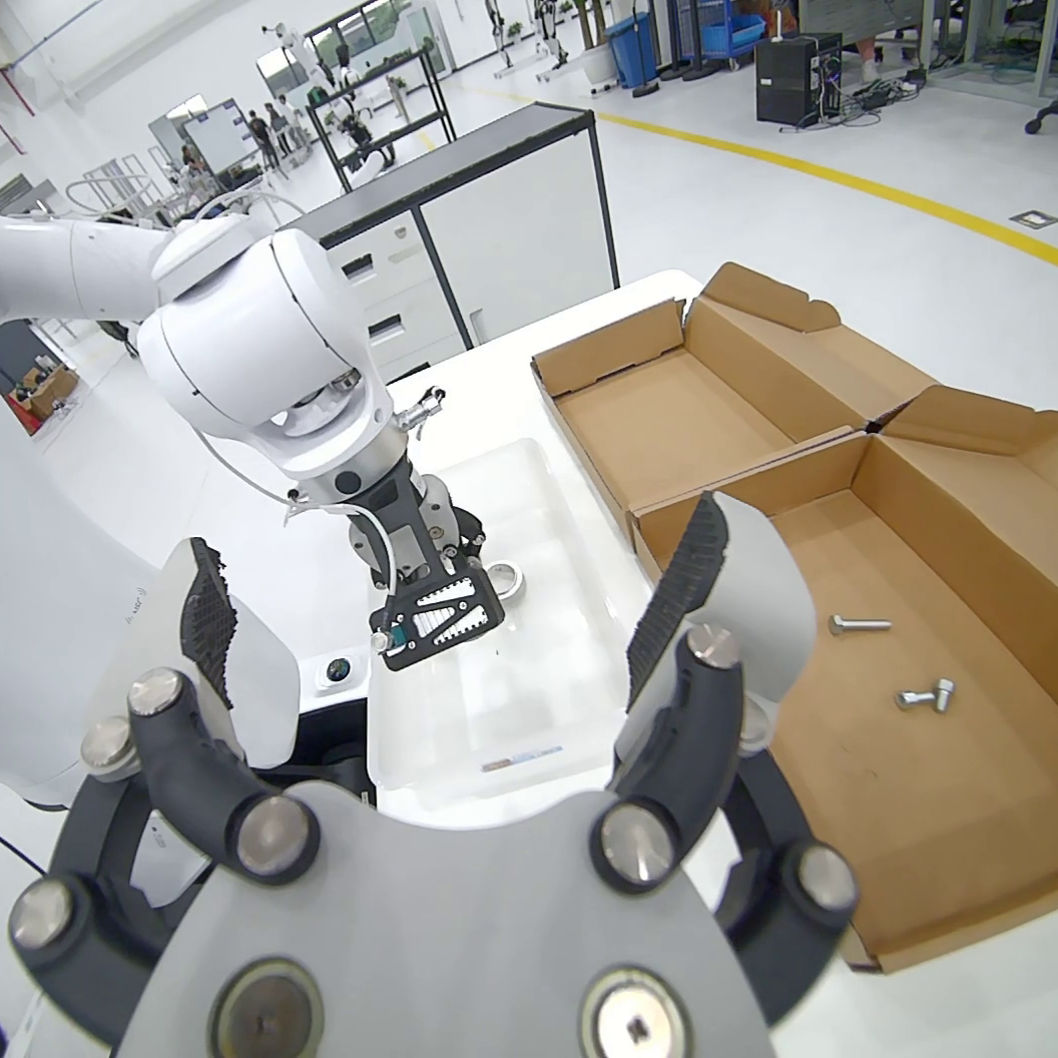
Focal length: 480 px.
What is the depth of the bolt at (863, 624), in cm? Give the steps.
Actual span ≈ 4.6 cm
Edge pixels: (829, 624), (891, 624)
Apparent span = 891 - 829 = 62 px
Depth = focal length · actual span / apparent span = 480 · 4.6 / 62 = 35.6 cm
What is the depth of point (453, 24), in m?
4.981
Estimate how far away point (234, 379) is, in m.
0.232
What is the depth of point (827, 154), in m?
2.418
